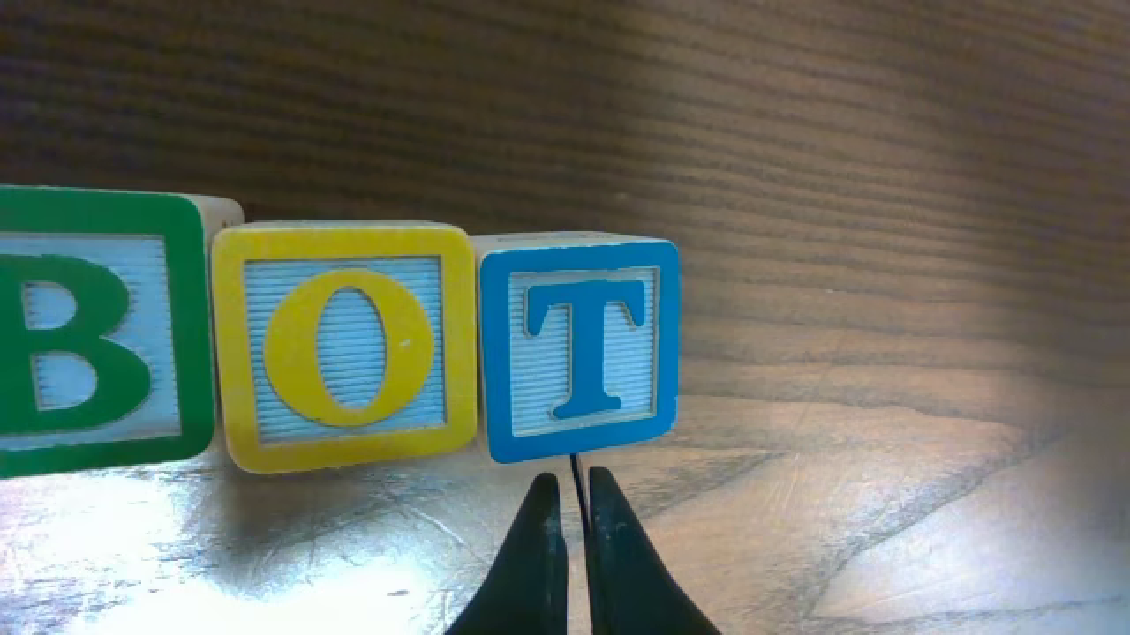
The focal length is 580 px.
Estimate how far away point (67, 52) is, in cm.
7.9
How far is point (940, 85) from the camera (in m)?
0.14
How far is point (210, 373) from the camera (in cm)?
6.5
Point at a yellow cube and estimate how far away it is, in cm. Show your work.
Pixel: (343, 302)
Endpoints: (217, 349), (474, 340)
Size in the image = √((474 - 217)² + (349 - 340)²) = 257 px
Real size ≈ 3.0 cm
Depth = focal length · real size / size in the image = 580 · 3.0 / 257 = 6.8 cm
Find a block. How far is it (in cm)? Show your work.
Pixel: (108, 385)
Endpoints: (120, 193), (120, 464)
Size in the image = 464 - 193 = 271 px
Real size ≈ 3.0 cm
Depth = focal length · real size / size in the image = 580 · 3.0 / 271 = 6.4 cm
